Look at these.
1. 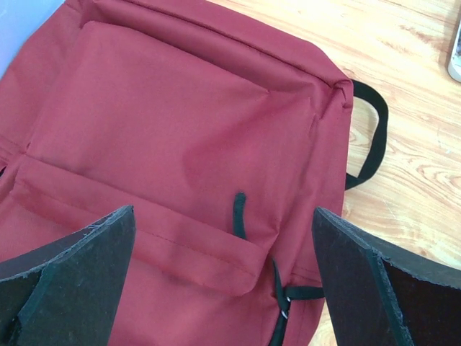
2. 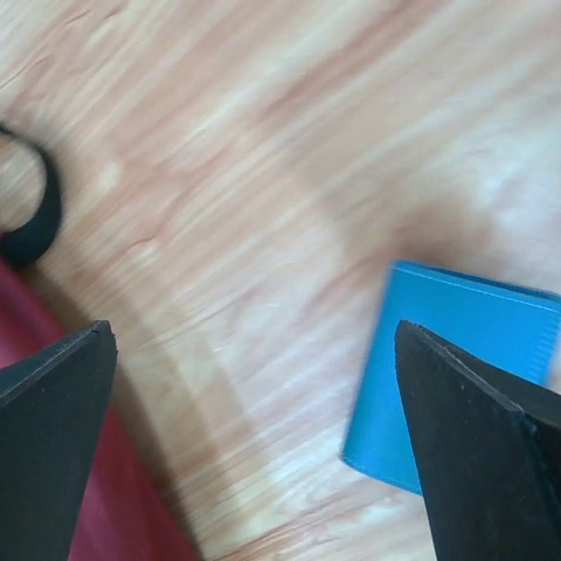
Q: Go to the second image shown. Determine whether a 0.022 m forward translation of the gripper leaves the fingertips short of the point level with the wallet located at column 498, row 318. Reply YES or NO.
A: YES
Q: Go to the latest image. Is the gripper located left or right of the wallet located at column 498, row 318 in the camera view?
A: left
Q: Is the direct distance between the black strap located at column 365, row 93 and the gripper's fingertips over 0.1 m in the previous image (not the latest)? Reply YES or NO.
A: YES
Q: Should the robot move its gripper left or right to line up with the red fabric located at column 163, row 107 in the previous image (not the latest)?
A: left
